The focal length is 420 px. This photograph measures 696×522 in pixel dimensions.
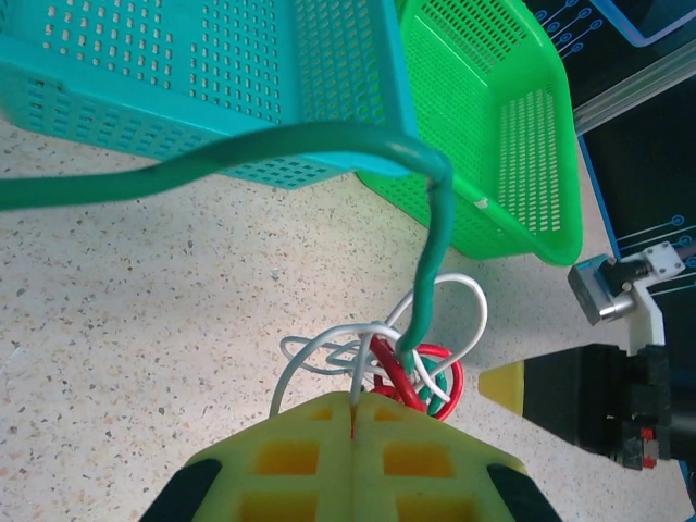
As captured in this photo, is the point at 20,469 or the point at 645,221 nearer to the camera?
the point at 20,469

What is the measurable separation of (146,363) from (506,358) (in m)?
0.351

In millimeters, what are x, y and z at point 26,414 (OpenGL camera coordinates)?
(-156, -75, -204)

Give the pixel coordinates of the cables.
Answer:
(405, 364)

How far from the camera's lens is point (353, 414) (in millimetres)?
78

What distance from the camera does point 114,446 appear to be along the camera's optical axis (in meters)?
0.221

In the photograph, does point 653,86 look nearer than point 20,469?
No

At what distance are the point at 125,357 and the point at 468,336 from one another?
1.004 ft

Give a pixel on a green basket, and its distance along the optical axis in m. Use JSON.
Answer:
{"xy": [511, 120], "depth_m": 0.567}

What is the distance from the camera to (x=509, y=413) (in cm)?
41.9

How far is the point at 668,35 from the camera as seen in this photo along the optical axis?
2.211ft

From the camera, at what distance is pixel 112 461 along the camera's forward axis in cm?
21.8

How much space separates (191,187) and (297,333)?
127 mm

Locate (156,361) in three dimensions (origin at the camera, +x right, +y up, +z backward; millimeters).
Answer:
(-112, -59, -246)

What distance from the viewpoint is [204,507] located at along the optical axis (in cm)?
5.3

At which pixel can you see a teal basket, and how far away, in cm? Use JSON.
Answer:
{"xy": [218, 65], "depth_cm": 33.7}

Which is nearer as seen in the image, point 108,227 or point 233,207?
point 108,227

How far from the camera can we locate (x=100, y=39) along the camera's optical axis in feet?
0.933

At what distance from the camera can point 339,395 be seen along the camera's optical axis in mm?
87

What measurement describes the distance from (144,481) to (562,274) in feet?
1.807
